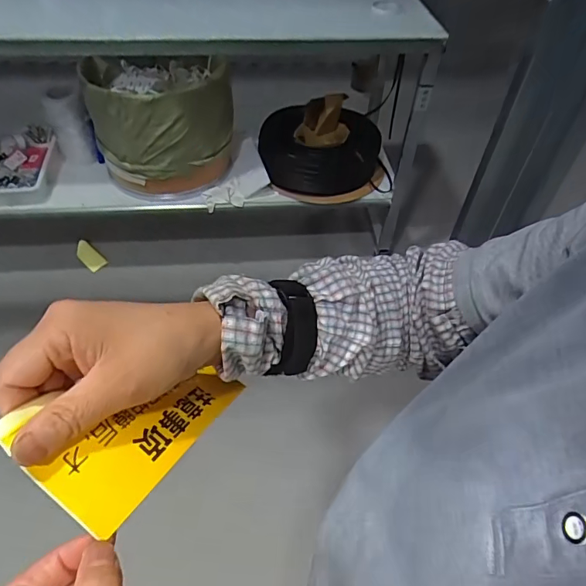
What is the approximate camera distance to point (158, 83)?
1.385 metres

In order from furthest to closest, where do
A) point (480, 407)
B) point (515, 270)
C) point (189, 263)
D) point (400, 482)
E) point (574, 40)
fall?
point (189, 263), point (574, 40), point (400, 482), point (515, 270), point (480, 407)

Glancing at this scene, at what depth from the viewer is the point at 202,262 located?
6.279ft

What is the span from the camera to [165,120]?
1263 mm

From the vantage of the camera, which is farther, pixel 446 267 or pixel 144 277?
pixel 144 277

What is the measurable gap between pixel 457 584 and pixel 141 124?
1.343 metres

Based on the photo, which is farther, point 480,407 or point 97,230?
point 97,230

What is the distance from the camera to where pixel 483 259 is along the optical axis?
31.3 centimetres

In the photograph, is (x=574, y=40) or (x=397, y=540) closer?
(x=397, y=540)

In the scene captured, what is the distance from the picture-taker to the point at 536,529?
0.629ft

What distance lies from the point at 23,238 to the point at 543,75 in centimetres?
180.8

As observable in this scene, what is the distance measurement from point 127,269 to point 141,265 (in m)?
0.092

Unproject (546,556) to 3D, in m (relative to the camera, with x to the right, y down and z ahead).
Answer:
(0.101, 0.104, 0.180)

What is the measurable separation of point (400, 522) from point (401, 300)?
0.158m

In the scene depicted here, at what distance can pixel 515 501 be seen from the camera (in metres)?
0.210

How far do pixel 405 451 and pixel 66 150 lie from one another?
5.508 feet

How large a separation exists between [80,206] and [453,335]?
4.608 feet

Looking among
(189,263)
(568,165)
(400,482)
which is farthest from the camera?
(189,263)

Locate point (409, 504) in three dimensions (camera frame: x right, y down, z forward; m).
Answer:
(0.075, 0.137, 0.294)

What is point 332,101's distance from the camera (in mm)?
1473

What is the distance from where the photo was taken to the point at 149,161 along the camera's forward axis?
1.368 m

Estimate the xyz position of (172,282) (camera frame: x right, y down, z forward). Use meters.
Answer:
(-0.492, -0.043, 1.862)

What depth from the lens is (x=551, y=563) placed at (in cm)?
17.7
